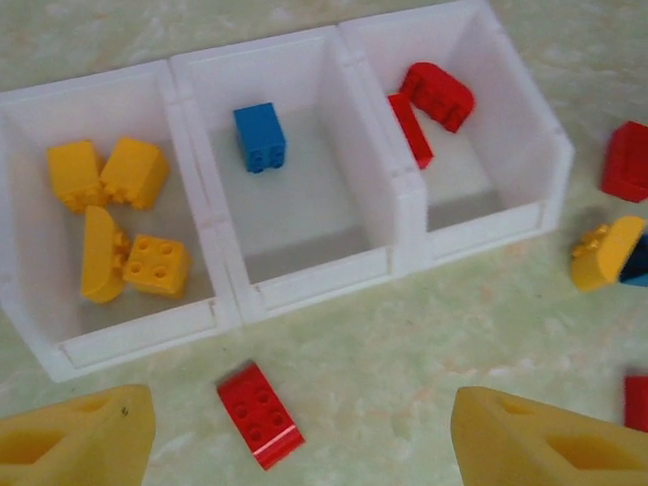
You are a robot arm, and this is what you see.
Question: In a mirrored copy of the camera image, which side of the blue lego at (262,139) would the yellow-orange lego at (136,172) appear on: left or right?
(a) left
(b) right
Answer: b

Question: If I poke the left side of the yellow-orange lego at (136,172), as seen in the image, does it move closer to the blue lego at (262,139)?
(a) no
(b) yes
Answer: b

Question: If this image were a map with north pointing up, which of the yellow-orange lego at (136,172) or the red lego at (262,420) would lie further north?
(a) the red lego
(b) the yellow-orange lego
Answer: b

